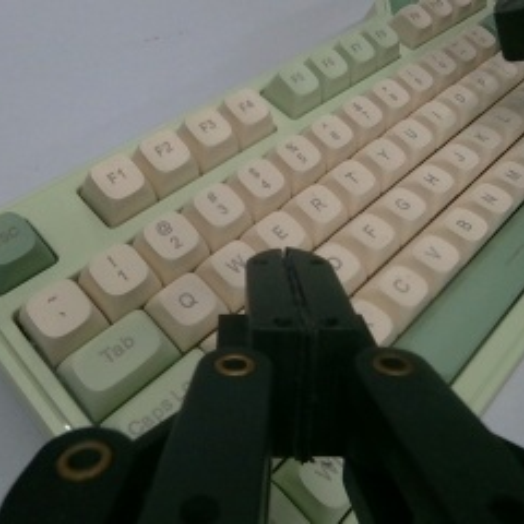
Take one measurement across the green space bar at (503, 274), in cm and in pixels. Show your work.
Actual size ≈ 1.7 cm
Opposite edges: (479, 251), (520, 290)
Apparent size = √((520 − 479)² + (290 − 251)²) = 57 px
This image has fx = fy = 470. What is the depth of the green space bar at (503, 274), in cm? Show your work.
Depth = focal length × actual size / apparent size = 470 × 1.7 / 57 = 14.0 cm
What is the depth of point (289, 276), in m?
0.085
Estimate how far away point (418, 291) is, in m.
0.141
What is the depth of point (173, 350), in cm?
12.7
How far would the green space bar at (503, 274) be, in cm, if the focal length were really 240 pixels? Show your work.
Depth = focal length × actual size / apparent size = 240 × 1.7 / 57 = 7.2 cm
